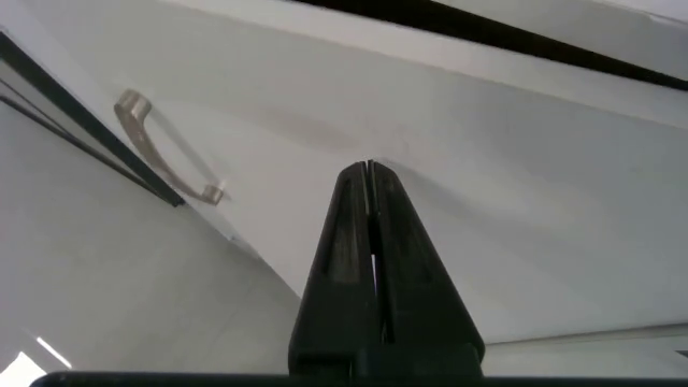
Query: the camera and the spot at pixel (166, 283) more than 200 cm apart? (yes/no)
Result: No.
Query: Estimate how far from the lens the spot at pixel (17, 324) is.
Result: 96.3 cm.
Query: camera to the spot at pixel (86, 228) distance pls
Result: 103.6 cm.
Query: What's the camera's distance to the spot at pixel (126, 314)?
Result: 94.7 cm.
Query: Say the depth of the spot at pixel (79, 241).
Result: 102.6 cm.
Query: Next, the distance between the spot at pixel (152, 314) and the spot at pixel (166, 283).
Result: 8.7 cm.
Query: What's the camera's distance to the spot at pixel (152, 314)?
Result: 94.0 cm.
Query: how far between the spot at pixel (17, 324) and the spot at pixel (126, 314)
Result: 30.7 cm.
